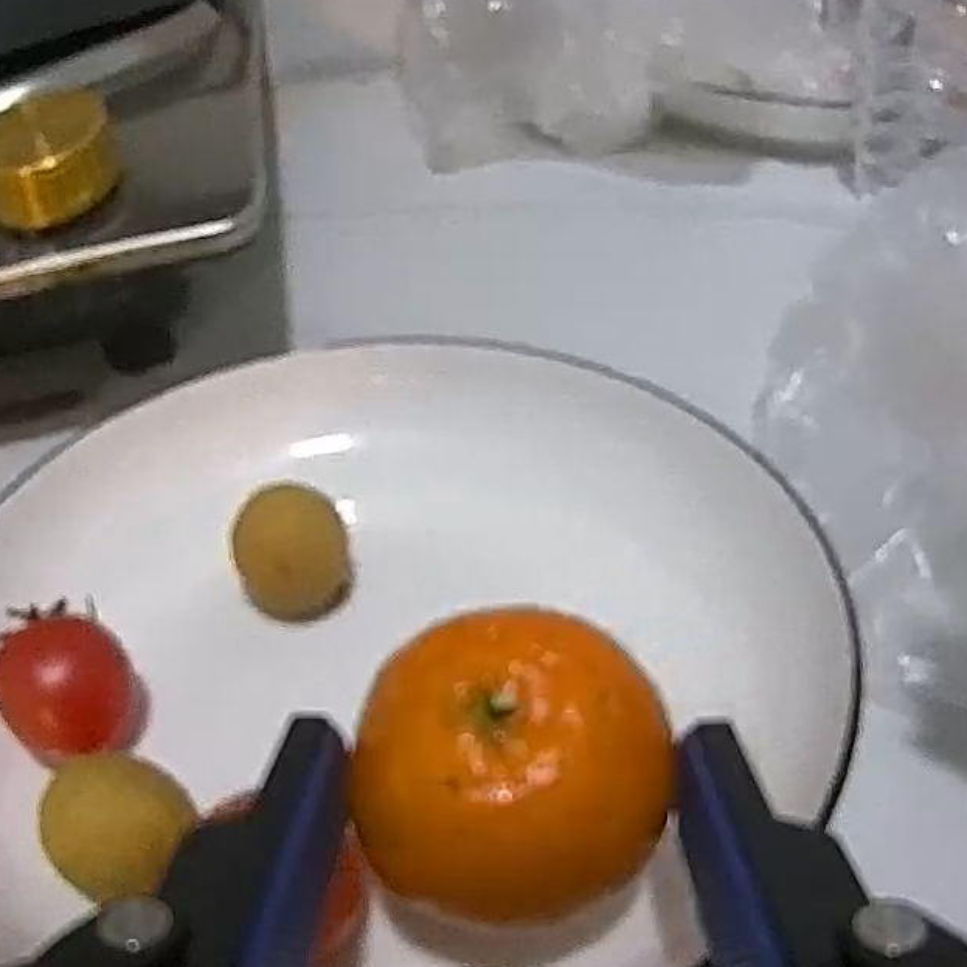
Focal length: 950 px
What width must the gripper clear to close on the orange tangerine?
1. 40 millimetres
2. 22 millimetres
1

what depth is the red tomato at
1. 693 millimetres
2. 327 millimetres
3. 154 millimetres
3

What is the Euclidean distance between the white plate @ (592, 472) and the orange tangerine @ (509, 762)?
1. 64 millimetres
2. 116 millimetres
2

